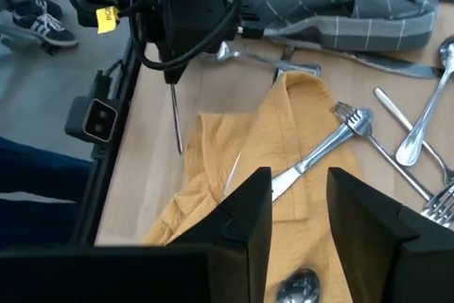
### A curtain drawn sideways across the camera's view hides the fork at pixel x=453, y=178 sooner than the shiny silver metal spoon at pixel x=226, y=56. Was it drawn from the left or right?
[a] right
[b] left
a

### Does moving the shiny silver metal spoon at pixel x=226, y=56 leftward, as the camera sees it, eat into the gap between it and the fork at pixel x=453, y=178?
[a] yes
[b] no
b

### Measuring distance in pixels from the image's bottom edge, which of the fork at pixel x=453, y=178 or the shiny silver metal spoon at pixel x=226, y=56 is farther?
[a] the fork
[b] the shiny silver metal spoon
b

